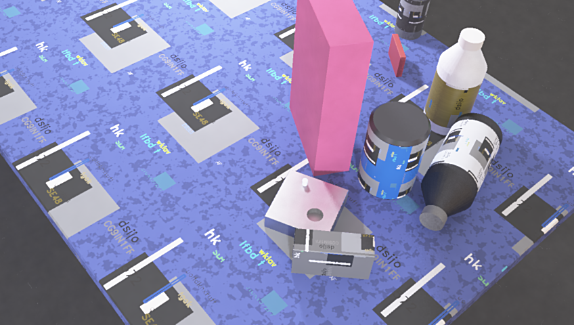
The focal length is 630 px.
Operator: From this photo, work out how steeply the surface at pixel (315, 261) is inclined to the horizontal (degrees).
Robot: 90 degrees
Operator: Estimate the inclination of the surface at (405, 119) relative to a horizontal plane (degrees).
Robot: 0 degrees
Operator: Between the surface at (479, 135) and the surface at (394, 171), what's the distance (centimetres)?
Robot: 12.8 cm
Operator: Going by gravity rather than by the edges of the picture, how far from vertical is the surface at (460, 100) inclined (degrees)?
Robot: 0 degrees
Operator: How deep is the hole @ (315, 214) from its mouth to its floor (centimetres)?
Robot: 0.9 cm
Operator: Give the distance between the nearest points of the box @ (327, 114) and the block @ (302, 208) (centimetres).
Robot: 1.9 cm
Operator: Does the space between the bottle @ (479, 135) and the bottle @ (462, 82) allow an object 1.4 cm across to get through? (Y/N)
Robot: N
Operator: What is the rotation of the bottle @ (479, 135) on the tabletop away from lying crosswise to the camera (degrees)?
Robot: 60 degrees
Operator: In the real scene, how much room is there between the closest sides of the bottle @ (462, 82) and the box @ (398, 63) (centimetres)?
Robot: 7.0 cm
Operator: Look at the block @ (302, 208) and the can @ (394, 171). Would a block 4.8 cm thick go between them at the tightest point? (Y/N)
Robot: N
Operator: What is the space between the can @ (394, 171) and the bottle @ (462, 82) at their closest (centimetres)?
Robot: 8.1 cm
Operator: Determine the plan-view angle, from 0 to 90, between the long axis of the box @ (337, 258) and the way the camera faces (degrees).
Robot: 89 degrees
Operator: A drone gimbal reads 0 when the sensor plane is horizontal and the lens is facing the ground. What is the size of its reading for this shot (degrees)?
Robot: 40 degrees
